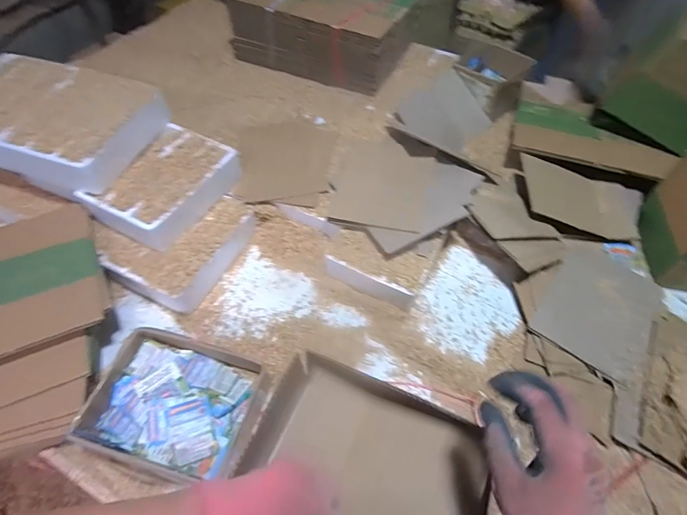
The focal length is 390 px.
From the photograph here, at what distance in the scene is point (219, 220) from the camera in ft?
2.51

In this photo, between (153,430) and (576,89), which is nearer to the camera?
(153,430)

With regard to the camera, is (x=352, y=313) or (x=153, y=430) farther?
(x=352, y=313)

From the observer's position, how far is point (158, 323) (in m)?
0.72

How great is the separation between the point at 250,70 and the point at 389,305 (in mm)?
744

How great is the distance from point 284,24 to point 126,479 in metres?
1.00

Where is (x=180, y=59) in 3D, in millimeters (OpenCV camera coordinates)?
(-447, -543, 1070)

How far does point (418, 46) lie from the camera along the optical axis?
3.767 feet

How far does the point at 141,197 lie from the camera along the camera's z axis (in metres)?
0.71

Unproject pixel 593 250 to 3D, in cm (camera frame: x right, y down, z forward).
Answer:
(52.5, -1.5, 81.9)

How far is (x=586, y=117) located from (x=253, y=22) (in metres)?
0.85

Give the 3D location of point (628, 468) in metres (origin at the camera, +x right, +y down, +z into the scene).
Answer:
(0.423, 0.312, 0.581)

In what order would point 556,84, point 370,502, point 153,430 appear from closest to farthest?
point 370,502
point 153,430
point 556,84

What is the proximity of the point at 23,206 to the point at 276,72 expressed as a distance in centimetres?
65.9

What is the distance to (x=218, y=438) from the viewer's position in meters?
0.57

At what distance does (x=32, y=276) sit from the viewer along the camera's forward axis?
649 millimetres

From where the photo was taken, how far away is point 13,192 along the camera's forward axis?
2.665 ft

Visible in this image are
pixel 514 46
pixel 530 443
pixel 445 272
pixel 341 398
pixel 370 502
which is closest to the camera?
pixel 530 443

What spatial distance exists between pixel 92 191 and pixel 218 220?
0.22m

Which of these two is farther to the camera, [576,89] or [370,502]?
[576,89]

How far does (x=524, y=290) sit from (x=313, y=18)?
78.8cm

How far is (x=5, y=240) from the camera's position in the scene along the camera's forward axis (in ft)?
2.26

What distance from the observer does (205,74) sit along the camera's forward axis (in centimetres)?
102.5
